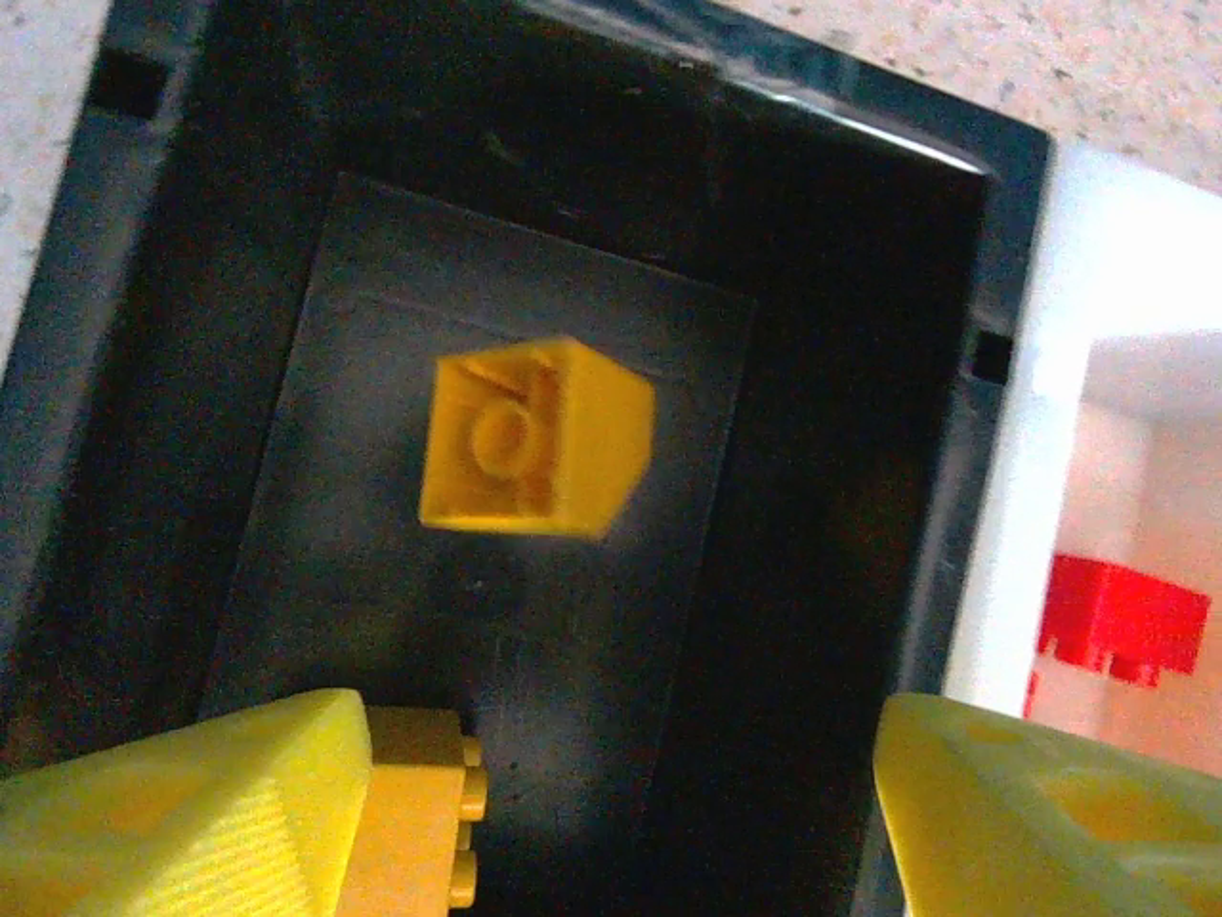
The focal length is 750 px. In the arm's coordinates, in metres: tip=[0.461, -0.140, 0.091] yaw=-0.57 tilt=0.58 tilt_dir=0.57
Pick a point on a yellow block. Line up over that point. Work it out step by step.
Yellow block: at (541, 425)
Spot straight below the gripper: (534, 627)
Error right in the picture ≈ -0.006 m
Error up in the picture ≈ 0.040 m
Picture right, in the arm's axes = (cos(yaw), sin(yaw)) = (cos(-0.57), sin(-0.57)) = (0.842, -0.540)
Picture up, in the arm's axes = (-sin(yaw), cos(yaw)) = (0.540, 0.842)
Move = error right · picture right + error up · picture up = -0.006 · (0.842, -0.540) + 0.040 · (0.540, 0.842) = (0.017, 0.037) m
Goal = tip + move = (0.461, -0.140) + (0.017, 0.037) = (0.478, -0.103) m
Distance to move = √(0.017² + 0.037²) = 0.041 m
Lined up already (within 0.02 m)? 0.041 ≥ 0.02, so no
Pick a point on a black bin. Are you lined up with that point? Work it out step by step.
Black bin: at (325, 195)
Spot straight below the gripper: (534, 627)
Error right in the picture ≈ -0.044 m
Error up in the picture ≈ 0.089 m
Picture right, in the arm's axes = (cos(yaw), sin(yaw)) = (cos(-0.57), sin(-0.57)) = (0.842, -0.540)
Picture up, in the arm's axes = (-sin(yaw), cos(yaw)) = (0.540, 0.842)
Move = error right · picture right + error up · picture up = -0.044 · (0.842, -0.540) + 0.089 · (0.540, 0.842) = (0.011, 0.099) m
Goal = tip + move = (0.461, -0.140) + (0.011, 0.099) = (0.472, -0.041) m
Distance to move = √(0.011² + 0.099²) = 0.100 m
Lined up (within 0.02 m)? 0.100 ≥ 0.02, so no
